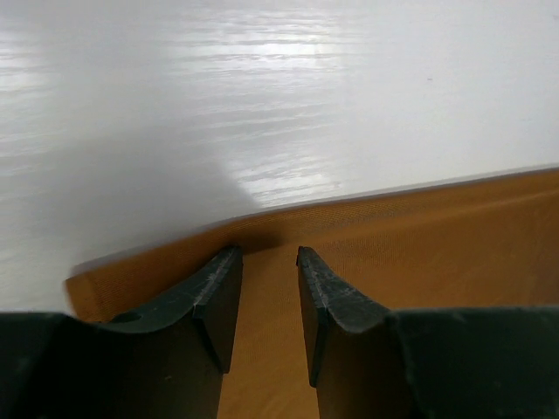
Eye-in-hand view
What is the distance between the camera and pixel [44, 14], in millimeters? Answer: Roughly 92 millimeters.
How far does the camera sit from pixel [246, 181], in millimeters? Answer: Roughly 138 millimeters.
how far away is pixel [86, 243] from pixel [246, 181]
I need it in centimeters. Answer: 6.3 centimeters
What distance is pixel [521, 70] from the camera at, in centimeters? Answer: The camera is 18.6 centimeters from pixel [521, 70].
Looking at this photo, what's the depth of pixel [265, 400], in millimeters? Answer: The camera is 198 millimeters from pixel [265, 400].
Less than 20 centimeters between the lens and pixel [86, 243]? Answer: yes
